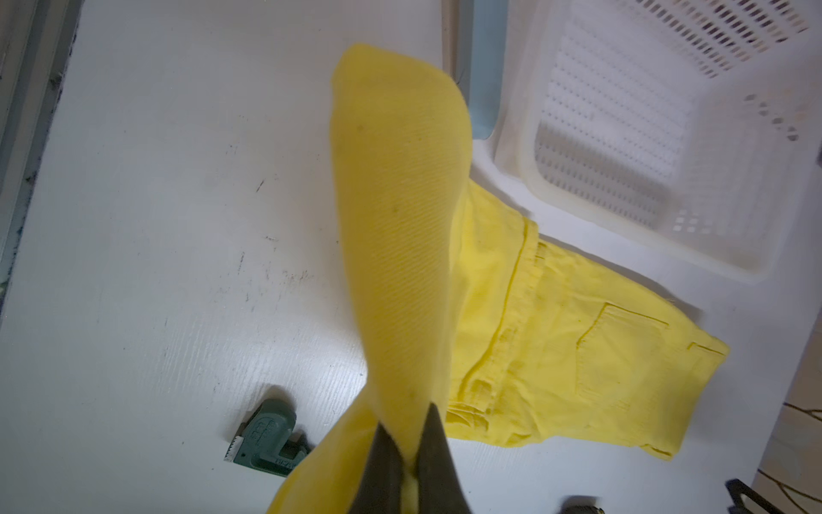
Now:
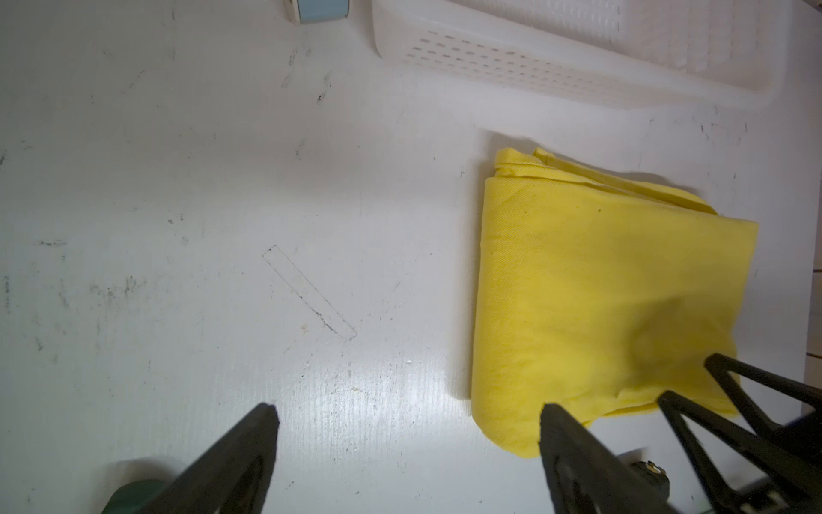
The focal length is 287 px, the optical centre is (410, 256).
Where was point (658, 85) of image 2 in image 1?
[678, 256]
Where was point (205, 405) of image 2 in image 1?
[322, 364]
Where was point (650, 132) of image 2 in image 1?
[672, 259]
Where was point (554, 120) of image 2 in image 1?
[601, 233]
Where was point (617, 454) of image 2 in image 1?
[576, 494]
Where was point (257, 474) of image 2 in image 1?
on the gripper
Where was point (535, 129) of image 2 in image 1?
[585, 237]
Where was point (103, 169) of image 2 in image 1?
[311, 200]
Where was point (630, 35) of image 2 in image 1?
[677, 185]
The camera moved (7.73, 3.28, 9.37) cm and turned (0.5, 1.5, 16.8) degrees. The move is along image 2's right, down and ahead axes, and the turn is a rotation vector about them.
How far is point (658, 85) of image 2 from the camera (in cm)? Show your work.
In image 1: (678, 256)
Lens distortion: small, but non-square pixels can throw off triangulation
Depth by eye ≈ 18.3 cm
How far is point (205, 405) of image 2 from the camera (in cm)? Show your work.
In image 1: (322, 364)
Lens distortion: small, but non-square pixels can throw off triangulation
Depth by eye ≈ 19.7 cm
